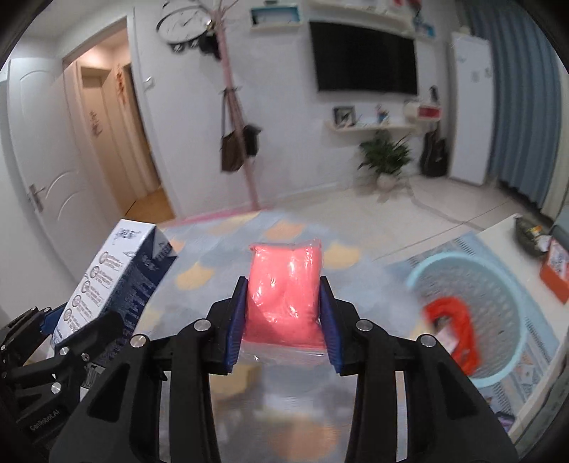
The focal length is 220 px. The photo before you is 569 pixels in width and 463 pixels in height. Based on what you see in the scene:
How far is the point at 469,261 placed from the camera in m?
0.310

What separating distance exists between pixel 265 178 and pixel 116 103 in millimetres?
2436

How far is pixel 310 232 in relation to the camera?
0.308 metres

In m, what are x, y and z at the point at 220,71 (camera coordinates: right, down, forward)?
(-0.447, -1.112, 1.176)

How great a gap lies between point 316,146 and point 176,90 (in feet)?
3.877

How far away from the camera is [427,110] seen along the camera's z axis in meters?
1.529

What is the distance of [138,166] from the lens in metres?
2.466

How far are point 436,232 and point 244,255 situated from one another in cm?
152.9

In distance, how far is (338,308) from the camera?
0.284 ft

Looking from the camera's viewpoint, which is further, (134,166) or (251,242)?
(134,166)

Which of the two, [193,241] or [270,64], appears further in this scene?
[270,64]

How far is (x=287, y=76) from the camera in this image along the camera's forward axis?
4.304ft

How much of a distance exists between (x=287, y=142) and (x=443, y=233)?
4.465 ft

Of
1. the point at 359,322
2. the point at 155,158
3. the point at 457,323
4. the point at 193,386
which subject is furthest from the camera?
the point at 155,158

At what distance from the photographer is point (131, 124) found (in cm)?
214.1

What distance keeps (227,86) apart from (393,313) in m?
1.407

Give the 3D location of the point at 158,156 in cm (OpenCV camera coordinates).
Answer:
(-97.1, -57.7, 141.3)

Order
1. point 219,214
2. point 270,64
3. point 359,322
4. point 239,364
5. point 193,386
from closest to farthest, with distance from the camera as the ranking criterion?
point 193,386
point 359,322
point 239,364
point 270,64
point 219,214

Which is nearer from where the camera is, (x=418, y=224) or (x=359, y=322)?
(x=359, y=322)

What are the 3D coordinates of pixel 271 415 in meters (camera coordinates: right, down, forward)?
(-0.011, 0.152, 0.134)

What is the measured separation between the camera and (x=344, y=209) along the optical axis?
166.9 cm

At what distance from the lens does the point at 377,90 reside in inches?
56.14

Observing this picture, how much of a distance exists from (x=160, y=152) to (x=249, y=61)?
0.948 m
